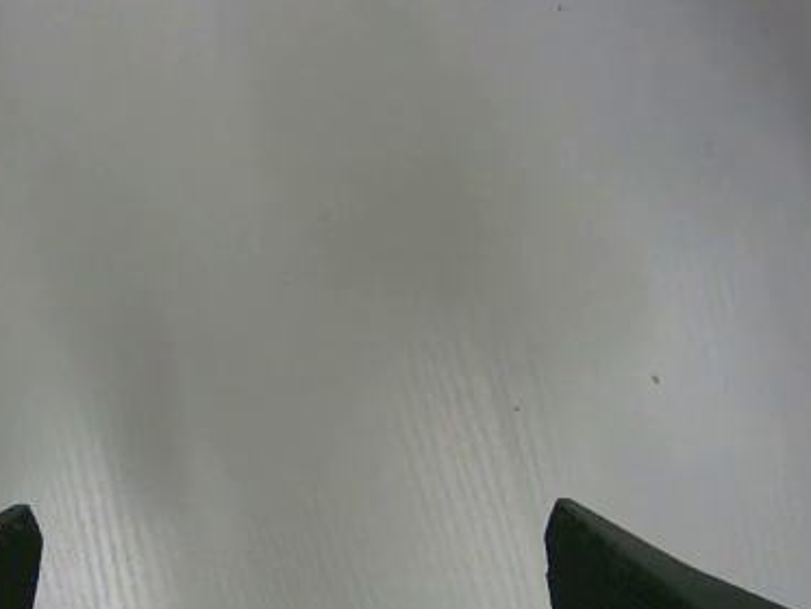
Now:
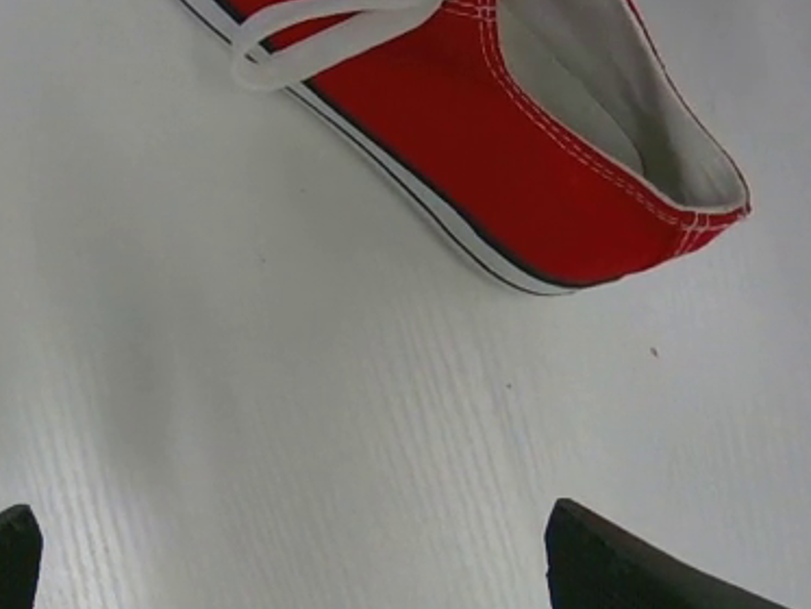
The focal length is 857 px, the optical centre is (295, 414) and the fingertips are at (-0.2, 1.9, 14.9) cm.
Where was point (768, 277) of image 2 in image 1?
[764, 310]
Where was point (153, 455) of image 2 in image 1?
[171, 468]
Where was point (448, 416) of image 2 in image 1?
[458, 437]
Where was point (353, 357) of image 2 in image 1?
[366, 379]
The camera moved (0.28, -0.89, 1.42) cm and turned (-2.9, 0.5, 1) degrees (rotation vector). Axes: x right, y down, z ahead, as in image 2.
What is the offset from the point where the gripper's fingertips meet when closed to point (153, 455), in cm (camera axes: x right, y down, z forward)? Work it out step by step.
In image 1: (171, 468)
Lens distortion: small
Corrected for the turn = (171, 468) rotated by (2.9, -0.5, -1) degrees = (164, 427)
Shift in y = 427 − 455 = -28 px
Pixels from centre = 427 − 414 = 13 px
Depth = (focal length × move down − pixels from centre × move ahead) / shift = (857 × (-0.89) − 13 × 1.42) / (-28) = (-762.73 − 18.46) / (-28) = -781.19 / (-28) = 27.9 cm
Right of the camera = (x − centre x) × depth / focal length = (153 − 295) × 27.9 / 857 = -4.6 cm
Down from the camera = (y − centre y) × depth / focal length = (455 − 414) × 27.9 / 857 = 1.3 cm
Offset = (right, down, depth) − fingertips = (-4.6, 1.3, 27.9) − (-0.2, 1.9, 14.9) = (-4.4, -0.6, 13.0) cm
Between the fingers? no
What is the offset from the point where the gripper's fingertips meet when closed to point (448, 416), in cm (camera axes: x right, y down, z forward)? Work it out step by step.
In image 1: (458, 437)
Lens distortion: small
Corrected for the turn = (458, 437) rotated by (2.9, -0.5, -1) degrees = (450, 391)
Shift in y = 391 − 416 = -25 px
Pixels from centre = 391 − 414 = -23 px
Depth = (focal length × move down − pixels from centre × move ahead) / shift = (857 × (-0.89) − (-23) × 1.42) / (-25) = (-762.73 − (-32.66)) / (-25) = -730.07 / (-25) = 29.2 cm
Right of the camera = (x − centre x) × depth / focal length = (448 − 295) × 29.2 / 857 = 5.2 cm
Down from the camera = (y − centre y) × depth / focal length = (416 − 414) × 29.2 / 857 = 0.1 cm
Offset = (right, down, depth) − fingertips = (5.2, 0.1, 29.2) − (-0.2, 1.9, 14.9) = (5.4, -1.8, 14.3) cm
Between the fingers? no
